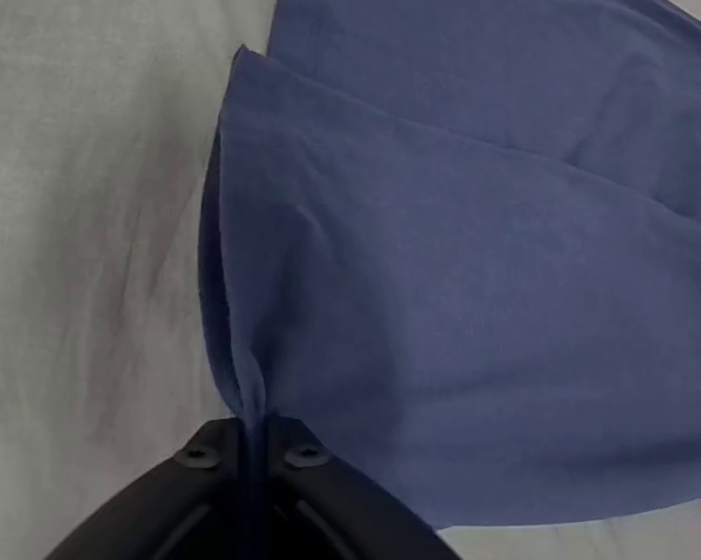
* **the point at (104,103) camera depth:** 0.148 meters
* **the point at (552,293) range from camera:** 0.190 meters
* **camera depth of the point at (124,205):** 0.144 meters
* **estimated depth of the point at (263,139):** 0.160 meters
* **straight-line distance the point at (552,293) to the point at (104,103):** 0.183 meters
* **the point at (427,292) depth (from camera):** 0.169 meters
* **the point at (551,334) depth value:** 0.186 meters
